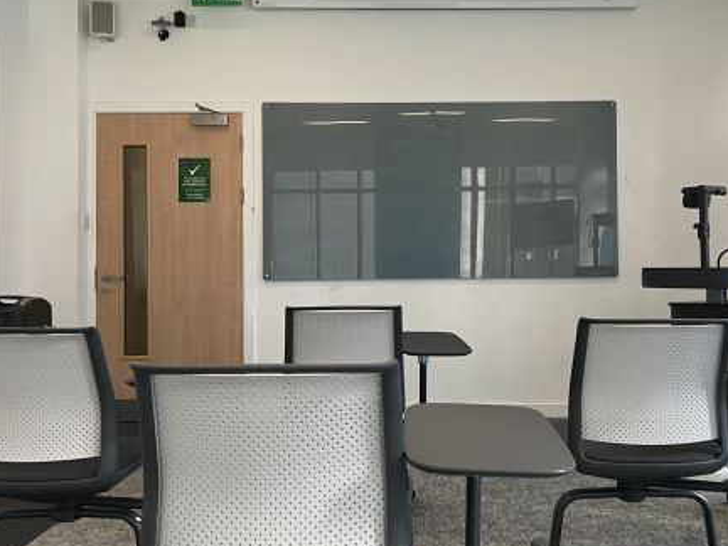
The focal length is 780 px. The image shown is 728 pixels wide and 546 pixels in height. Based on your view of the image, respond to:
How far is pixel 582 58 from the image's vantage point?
18.5 ft

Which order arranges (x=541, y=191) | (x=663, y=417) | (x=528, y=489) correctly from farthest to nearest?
(x=541, y=191) → (x=528, y=489) → (x=663, y=417)

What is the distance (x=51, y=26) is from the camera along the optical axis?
5791 mm

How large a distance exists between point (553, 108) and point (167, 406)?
4.77 m

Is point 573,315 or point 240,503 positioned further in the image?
point 573,315

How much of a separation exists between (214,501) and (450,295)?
14.3 ft

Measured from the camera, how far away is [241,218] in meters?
5.86

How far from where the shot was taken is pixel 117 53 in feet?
19.5

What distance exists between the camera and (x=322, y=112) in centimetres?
580

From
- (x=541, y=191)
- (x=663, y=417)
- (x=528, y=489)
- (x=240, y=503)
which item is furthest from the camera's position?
(x=541, y=191)

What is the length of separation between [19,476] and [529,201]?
417cm

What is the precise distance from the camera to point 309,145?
19.1 ft

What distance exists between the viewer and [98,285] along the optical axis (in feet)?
19.6

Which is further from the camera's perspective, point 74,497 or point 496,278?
point 496,278

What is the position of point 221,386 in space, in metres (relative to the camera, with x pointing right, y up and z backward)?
(-0.25, -0.20, -1.43)

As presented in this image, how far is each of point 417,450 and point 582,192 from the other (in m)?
4.52

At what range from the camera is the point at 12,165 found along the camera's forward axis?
18.4 ft

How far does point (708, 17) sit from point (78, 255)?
4.94 m

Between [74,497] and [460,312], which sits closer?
[74,497]

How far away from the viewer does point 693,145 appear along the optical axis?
18.3ft

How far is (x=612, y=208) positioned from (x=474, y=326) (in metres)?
1.35

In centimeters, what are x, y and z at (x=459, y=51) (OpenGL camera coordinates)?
(71, 166, -573)

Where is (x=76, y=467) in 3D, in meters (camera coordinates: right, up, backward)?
(-0.79, -0.54, -2.30)
